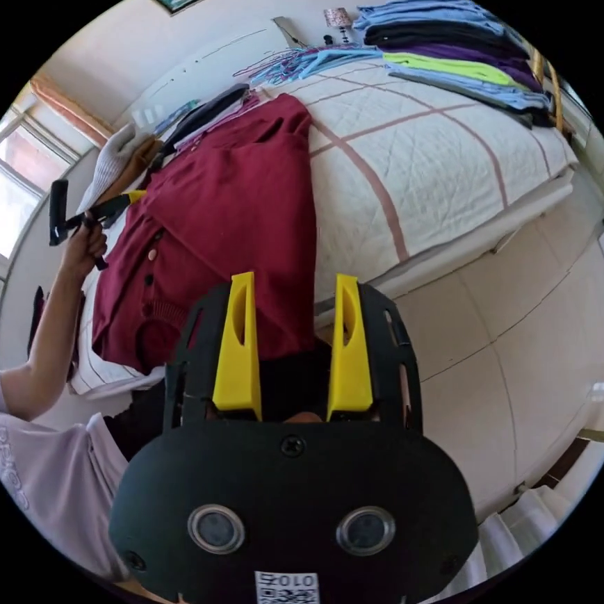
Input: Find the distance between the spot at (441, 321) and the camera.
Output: 62.1 centimetres
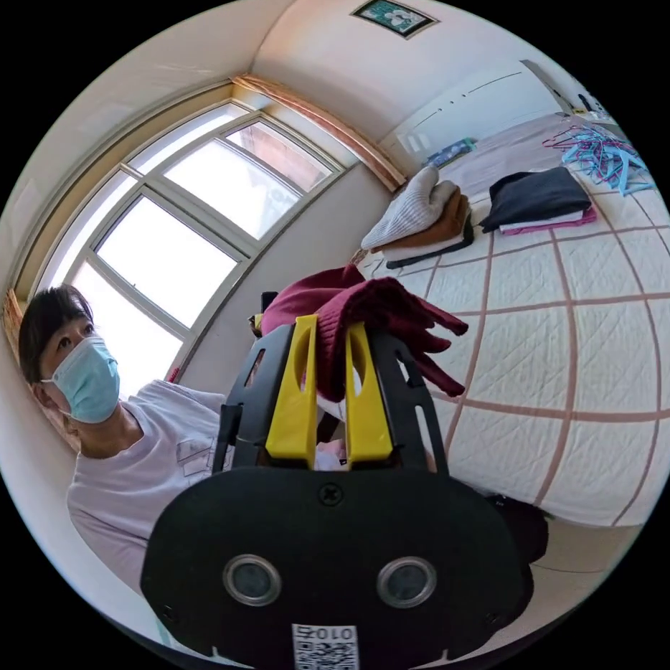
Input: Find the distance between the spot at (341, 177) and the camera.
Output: 153.7 centimetres
